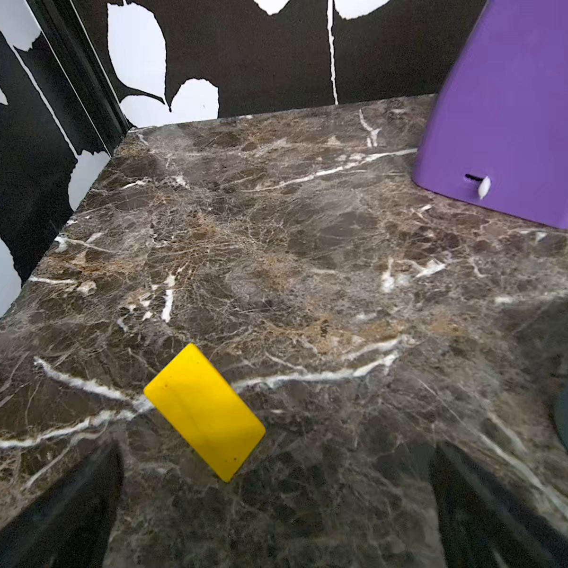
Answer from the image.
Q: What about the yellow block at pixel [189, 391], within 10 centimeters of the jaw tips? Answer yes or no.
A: Yes
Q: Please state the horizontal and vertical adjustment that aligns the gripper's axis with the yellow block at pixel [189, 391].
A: 3.6 centimeters to the left and 2.1 centimeters down
